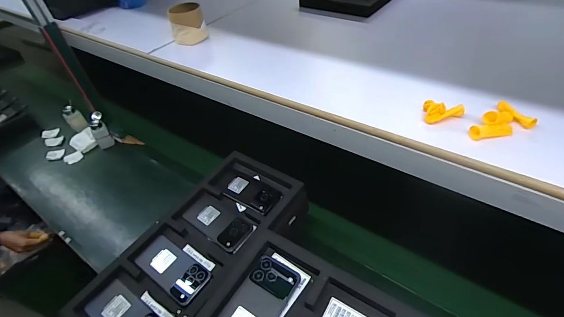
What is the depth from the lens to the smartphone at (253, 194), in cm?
73.1
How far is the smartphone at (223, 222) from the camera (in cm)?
68.2
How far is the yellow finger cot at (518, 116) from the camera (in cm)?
46.4
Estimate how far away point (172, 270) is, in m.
0.61
